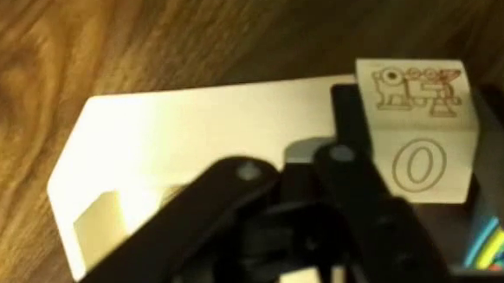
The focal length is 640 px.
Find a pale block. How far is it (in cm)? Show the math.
Position in the image: (416, 92)
Edge pixels: (418, 61), (418, 202)
Apparent size = 202 - 61 = 141 px
Physical size ≈ 3.8 cm
Depth = focal length × physical size / apparent size = 640 × 3.8 / 141 = 17.2 cm
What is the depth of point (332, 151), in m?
0.128
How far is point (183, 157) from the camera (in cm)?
23.2
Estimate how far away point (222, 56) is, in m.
0.281
